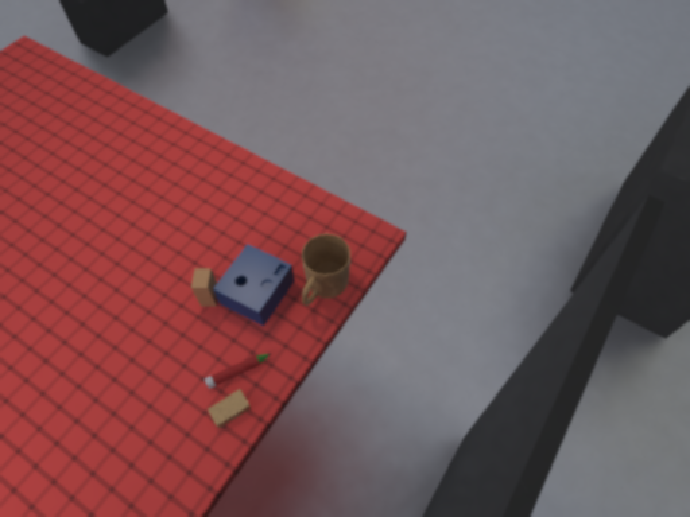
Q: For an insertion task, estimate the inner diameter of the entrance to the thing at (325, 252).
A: 8 centimetres
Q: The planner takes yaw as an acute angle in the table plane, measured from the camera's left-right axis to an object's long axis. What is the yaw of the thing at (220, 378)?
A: 27 degrees
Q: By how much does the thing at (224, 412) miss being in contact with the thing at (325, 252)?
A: 16 centimetres
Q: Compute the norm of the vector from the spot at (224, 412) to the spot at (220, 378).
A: 5 centimetres
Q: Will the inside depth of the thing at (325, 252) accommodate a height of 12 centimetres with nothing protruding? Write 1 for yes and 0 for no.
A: 0
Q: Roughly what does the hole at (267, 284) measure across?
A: 2 centimetres
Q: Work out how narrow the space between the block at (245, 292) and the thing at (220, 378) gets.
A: 5 centimetres
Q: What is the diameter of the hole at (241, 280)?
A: 2 centimetres
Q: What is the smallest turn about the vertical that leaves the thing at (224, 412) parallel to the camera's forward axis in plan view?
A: 57 degrees
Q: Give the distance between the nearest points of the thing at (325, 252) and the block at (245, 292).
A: 2 centimetres
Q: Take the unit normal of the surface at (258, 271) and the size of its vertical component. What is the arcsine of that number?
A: 90 degrees
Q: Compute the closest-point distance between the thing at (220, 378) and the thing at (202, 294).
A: 12 centimetres
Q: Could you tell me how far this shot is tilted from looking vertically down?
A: 32 degrees
